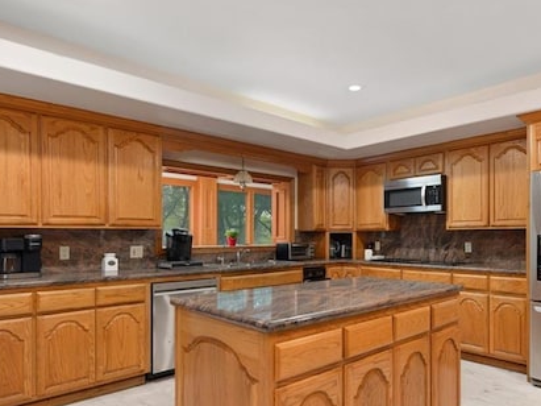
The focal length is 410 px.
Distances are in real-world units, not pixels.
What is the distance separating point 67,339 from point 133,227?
3.57 ft

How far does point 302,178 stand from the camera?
18.3 ft

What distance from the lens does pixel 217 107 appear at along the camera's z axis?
366 centimetres

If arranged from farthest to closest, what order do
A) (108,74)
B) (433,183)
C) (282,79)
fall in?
(433,183), (282,79), (108,74)

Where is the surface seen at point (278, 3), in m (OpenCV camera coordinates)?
(0.06, -1.17, 2.53)

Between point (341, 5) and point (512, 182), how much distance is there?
8.37 feet

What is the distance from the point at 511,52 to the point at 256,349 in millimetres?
2918

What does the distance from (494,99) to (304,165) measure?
95.6 inches

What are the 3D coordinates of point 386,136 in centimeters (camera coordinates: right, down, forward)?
(126, -71, 436)

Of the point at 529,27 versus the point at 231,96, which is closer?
the point at 529,27

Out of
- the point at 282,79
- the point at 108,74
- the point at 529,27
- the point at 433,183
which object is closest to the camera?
the point at 529,27

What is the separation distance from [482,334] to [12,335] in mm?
3870

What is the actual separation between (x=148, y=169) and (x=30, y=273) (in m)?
1.26

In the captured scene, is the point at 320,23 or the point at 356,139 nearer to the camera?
the point at 320,23

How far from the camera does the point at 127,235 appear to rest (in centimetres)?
409

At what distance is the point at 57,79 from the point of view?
2.92 m

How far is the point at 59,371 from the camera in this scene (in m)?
3.09

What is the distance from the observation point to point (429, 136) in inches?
162

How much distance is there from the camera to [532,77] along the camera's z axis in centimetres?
339

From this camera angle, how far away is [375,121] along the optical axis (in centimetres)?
482

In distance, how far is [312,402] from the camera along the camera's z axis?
1.59 metres

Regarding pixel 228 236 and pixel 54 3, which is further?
pixel 228 236

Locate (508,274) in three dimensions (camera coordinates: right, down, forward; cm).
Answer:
(220, 66, 350)
